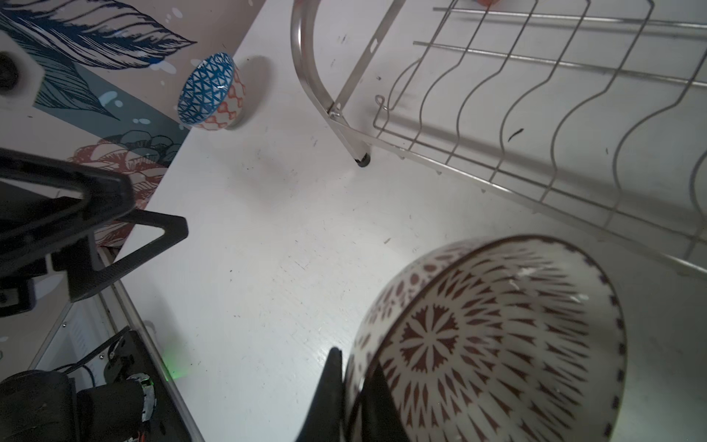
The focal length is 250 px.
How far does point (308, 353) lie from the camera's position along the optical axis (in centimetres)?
25.5

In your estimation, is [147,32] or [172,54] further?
[172,54]

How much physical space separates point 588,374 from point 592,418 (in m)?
0.015

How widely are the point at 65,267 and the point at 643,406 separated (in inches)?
15.05

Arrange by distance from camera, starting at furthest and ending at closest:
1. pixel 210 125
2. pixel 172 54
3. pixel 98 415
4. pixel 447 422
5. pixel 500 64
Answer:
pixel 172 54, pixel 210 125, pixel 98 415, pixel 500 64, pixel 447 422

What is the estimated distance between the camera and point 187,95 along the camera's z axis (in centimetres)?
39.6

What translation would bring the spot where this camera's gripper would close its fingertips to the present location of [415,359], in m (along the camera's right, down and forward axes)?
(0.033, 0.016, 0.031)

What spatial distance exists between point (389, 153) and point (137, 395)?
0.405m

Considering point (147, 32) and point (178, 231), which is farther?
point (147, 32)

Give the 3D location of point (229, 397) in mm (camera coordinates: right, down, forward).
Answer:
(-139, 191, 280)

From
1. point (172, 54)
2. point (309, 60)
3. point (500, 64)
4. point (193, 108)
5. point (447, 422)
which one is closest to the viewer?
point (447, 422)

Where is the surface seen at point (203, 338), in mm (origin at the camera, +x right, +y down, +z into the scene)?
(-192, 145, 318)

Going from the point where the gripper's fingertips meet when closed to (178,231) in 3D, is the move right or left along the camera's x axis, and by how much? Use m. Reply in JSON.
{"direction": "left", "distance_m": 0.132}

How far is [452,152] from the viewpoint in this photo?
0.793 feet

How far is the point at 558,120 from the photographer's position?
21.0 centimetres

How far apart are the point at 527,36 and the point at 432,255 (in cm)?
27.2

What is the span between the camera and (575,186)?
0.195m

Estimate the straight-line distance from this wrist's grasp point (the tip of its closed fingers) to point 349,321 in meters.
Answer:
0.158

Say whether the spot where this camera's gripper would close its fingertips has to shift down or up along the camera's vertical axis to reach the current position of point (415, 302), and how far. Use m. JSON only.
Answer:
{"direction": "up", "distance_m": 0.029}

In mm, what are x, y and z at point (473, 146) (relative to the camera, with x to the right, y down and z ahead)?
(115, -63, 236)

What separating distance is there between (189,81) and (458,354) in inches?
19.41

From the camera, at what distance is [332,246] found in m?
0.274

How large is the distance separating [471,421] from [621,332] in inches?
2.84

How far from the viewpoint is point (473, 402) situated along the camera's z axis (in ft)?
0.401

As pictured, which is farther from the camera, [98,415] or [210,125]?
[210,125]

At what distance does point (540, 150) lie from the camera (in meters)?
0.211

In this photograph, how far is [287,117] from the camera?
36.0cm
